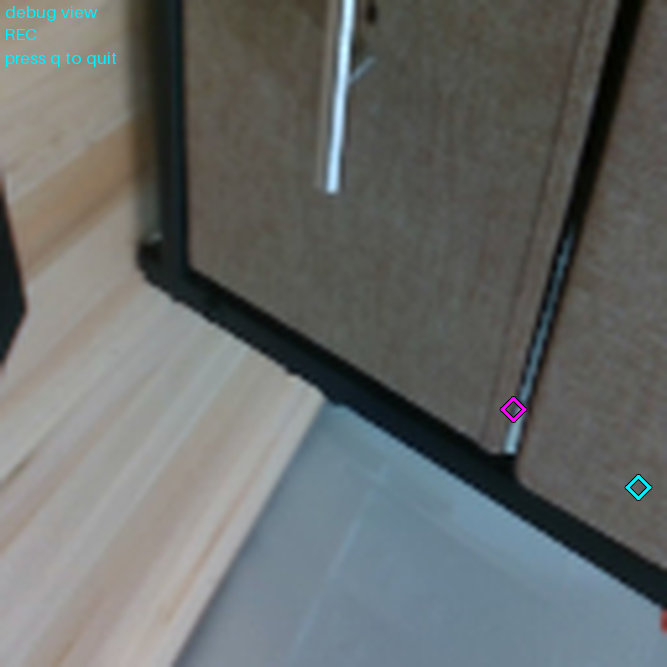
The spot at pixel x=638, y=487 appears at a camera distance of 0.321 m.
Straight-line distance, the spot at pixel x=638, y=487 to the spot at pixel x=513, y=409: 0.065 m.
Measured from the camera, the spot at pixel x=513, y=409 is 0.337 m away.
